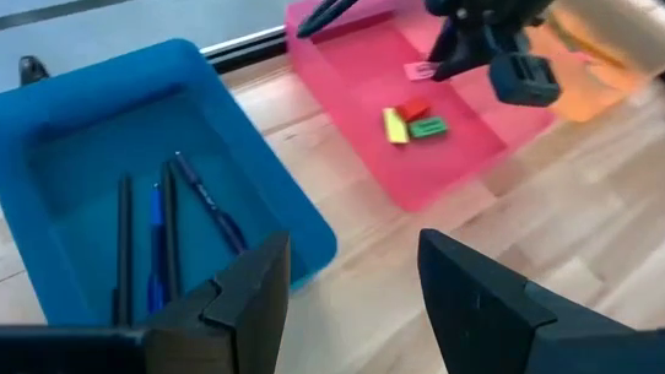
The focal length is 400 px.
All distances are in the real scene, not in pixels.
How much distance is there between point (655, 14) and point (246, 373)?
75.9cm

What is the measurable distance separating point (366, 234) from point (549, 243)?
0.194 meters

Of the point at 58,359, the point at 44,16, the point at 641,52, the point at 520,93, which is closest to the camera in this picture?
the point at 58,359

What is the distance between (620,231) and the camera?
434 mm

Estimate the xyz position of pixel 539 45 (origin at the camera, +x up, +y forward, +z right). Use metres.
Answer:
(0.182, 0.511, 0.267)

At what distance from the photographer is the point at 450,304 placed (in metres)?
0.087

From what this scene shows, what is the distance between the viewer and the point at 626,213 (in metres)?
0.448

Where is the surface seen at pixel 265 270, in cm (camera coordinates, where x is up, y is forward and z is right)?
(-1.6, 7.8, -1.3)

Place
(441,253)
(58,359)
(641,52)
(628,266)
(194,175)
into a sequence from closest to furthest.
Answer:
(58,359), (441,253), (194,175), (628,266), (641,52)

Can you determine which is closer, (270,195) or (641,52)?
(270,195)

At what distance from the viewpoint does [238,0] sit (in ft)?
5.967

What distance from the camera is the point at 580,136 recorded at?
19.51 inches

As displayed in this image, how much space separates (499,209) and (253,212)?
0.255m

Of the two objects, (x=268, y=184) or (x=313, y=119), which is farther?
(x=313, y=119)

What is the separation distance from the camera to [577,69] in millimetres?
485

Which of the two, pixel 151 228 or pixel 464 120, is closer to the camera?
pixel 151 228

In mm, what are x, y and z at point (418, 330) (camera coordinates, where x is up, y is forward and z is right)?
(-123, 343, 74)

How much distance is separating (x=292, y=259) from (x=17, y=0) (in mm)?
1952

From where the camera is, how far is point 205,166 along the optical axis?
38.0 cm

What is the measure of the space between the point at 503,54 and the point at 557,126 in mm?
242

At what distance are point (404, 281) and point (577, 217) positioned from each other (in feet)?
0.718

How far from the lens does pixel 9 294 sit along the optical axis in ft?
0.979

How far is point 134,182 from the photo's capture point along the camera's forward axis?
359mm
